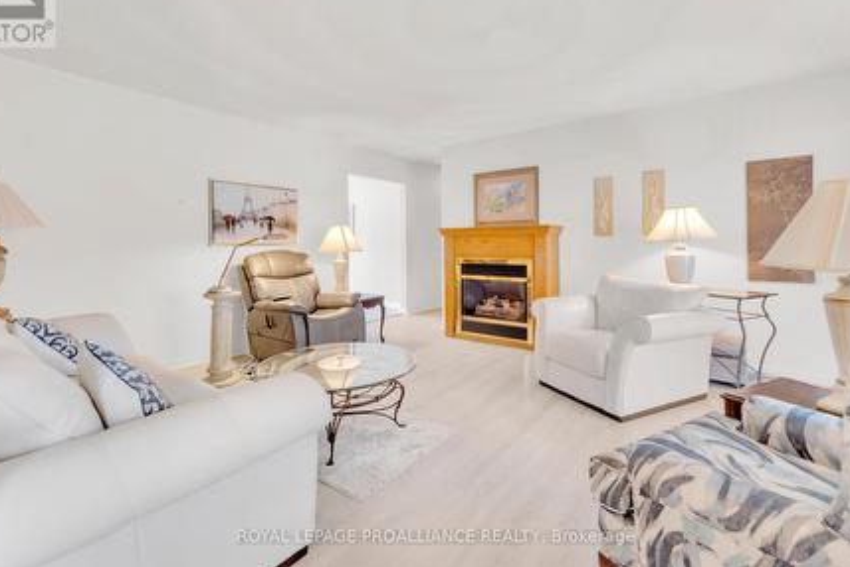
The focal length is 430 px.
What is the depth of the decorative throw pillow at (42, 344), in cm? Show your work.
Endpoints: (10, 324), (78, 373)
Actual size ≈ 33.5 cm
Size in the image = sqrt((78 - 10)^2 + (373 - 324)^2) = 84 px
Distance from the camera = focal length * actual size / size in the image = 430 * 33.5 / 84 = 171.5 cm
